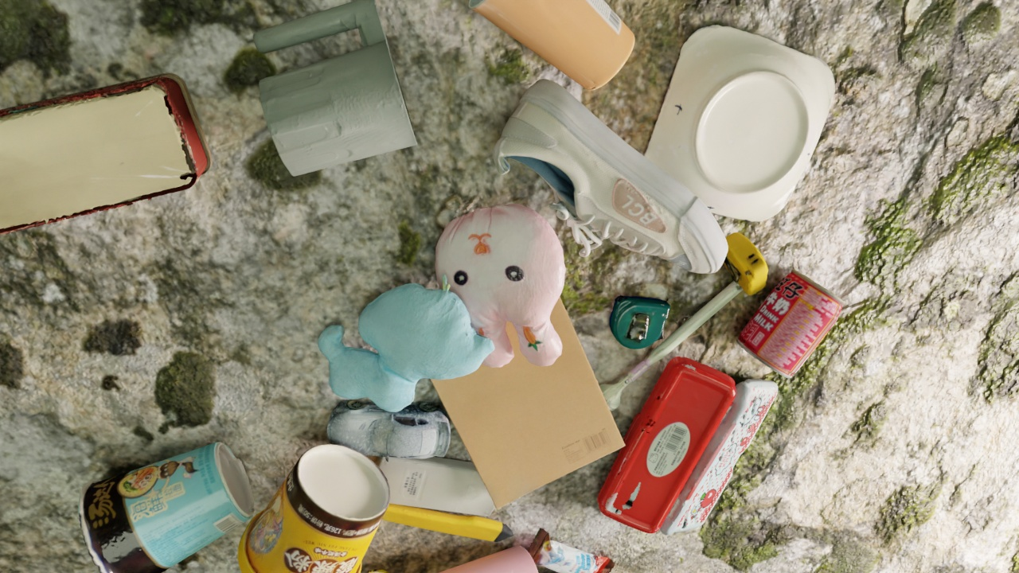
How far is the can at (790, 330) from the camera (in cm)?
73.5
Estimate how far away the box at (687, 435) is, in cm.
78.4
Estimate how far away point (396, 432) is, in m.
0.70
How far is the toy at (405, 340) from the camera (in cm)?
66.7
